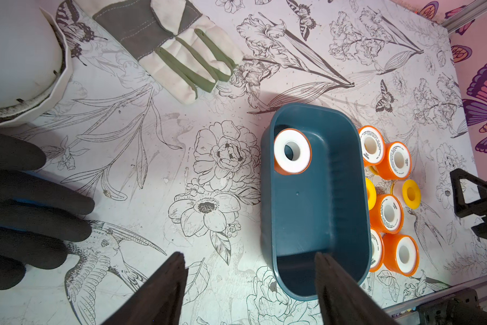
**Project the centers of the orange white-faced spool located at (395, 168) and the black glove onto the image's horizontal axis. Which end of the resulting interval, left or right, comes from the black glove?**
Left.

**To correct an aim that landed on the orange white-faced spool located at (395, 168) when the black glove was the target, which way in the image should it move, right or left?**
Left.

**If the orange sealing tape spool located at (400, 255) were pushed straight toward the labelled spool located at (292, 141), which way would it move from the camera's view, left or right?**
Left.

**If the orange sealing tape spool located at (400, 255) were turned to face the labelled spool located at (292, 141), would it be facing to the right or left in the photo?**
Left.

